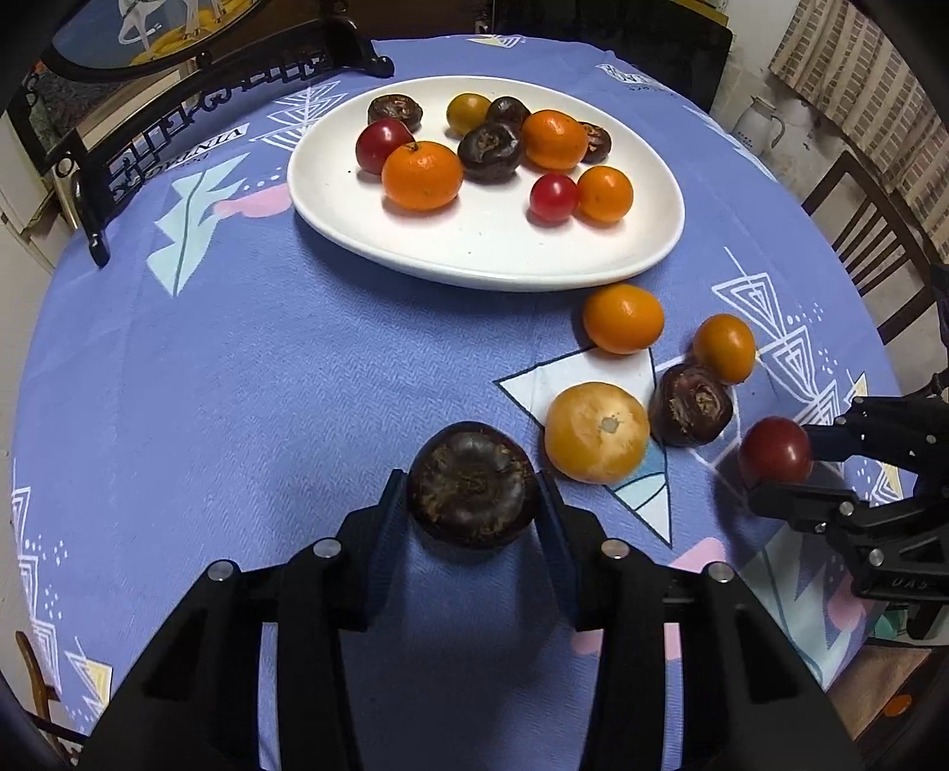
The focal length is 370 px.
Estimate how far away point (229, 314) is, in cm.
17.1
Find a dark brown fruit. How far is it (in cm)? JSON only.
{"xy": [473, 481], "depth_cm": 10.6}
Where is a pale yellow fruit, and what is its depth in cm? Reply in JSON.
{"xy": [596, 432], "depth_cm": 12.5}
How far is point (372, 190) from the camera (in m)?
0.198
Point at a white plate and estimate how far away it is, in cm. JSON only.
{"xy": [487, 249], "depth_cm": 18.3}
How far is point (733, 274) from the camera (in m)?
0.204
